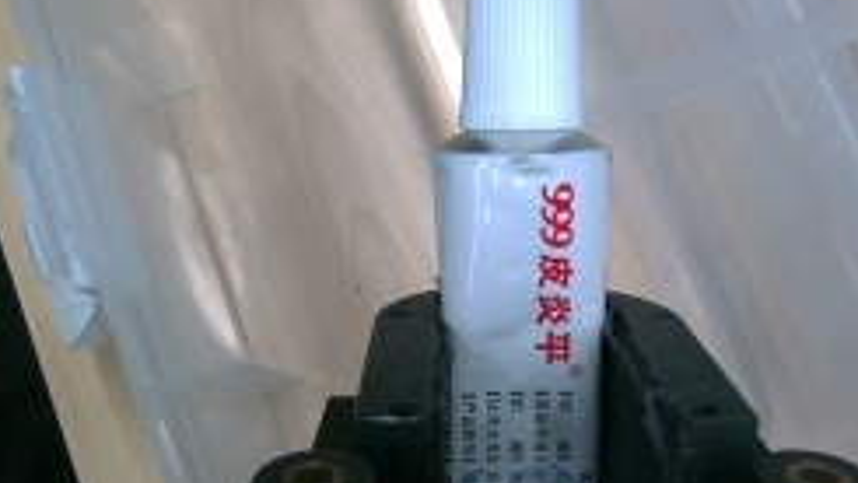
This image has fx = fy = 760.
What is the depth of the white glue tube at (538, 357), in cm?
9.0
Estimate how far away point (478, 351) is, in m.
0.092
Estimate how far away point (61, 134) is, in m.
0.188
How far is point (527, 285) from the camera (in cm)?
9.0
